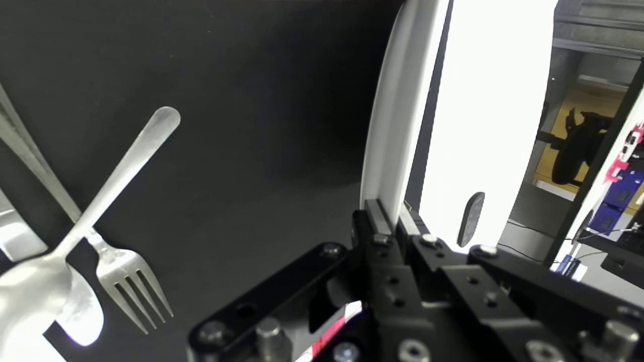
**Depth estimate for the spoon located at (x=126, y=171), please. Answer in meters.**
That's 0.175 meters.

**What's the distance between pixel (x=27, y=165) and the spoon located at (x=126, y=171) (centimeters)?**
I'd say 3.9 centimeters.

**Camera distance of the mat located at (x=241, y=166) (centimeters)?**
The depth is 23.4 centimeters.

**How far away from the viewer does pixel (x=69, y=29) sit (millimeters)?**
I'd say 148 millimeters.

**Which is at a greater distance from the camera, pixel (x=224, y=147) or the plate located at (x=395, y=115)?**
It would be pixel (x=224, y=147).

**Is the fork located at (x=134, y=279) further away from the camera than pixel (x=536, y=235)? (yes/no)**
No

